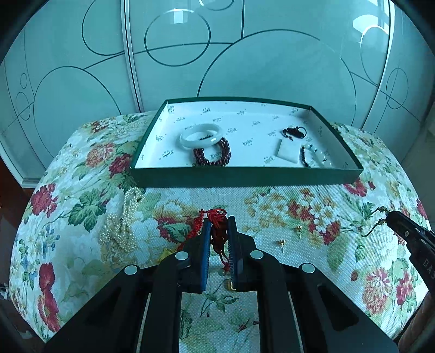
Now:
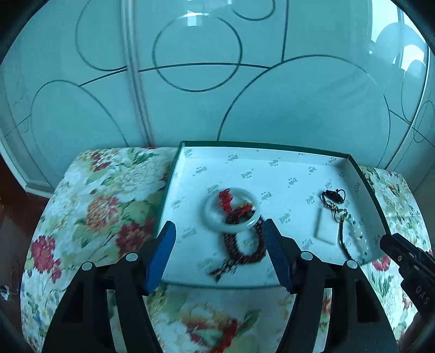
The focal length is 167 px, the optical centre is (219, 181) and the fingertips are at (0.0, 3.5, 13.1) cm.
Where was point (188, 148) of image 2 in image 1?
[171, 105]
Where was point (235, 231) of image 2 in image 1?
[202, 146]
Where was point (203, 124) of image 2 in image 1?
[183, 92]
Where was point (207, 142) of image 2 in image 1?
[185, 99]
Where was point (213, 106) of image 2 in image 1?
[191, 76]
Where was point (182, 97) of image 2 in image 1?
[167, 71]
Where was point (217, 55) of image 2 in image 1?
[192, 37]
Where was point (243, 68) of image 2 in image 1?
[212, 45]
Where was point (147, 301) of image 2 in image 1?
[127, 201]
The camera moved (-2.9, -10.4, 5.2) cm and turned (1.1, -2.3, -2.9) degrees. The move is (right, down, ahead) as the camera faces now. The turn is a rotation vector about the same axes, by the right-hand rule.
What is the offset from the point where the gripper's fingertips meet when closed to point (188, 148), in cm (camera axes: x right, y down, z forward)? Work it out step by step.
In image 1: (171, 105)
Lens distortion: too large to triangulate
Depth by eye: about 26.9 cm
Right of the camera: about -5.1 cm
Down from the camera: about -5.5 cm
From the fingertips = (right, down, depth) - fingertips = (-5.1, -5.5, 26.9) - (0.0, 3.5, 13.1) = (-5.1, -9.0, 13.8) cm
Between the fingers? no
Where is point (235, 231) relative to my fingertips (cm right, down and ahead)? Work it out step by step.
In image 1: (202, 146)
Lens distortion: small
Without the rotation = (202, 146) rotated by (-1.1, 2.3, 2.9) degrees = (210, 149)
Parallax in y = 149 - 231 = -82 px
Pixels from centre = 149 - 181 = -32 px
Depth = (focal length * move down - pixels from centre * move ahead) / parallax = (167 * (-10.4) - (-32) * 5.2) / (-82) = (-1736.8 - (-166.4)) / (-82) = -1570.4 / (-82) = 19.2 cm
Right of the camera: about 1.9 cm
Down from the camera: about 5.9 cm
From the fingertips = (right, down, depth) - fingertips = (1.9, 5.9, 19.2) - (0.0, 3.5, 13.1) = (1.9, 2.4, 6.1) cm
Between the fingers? no
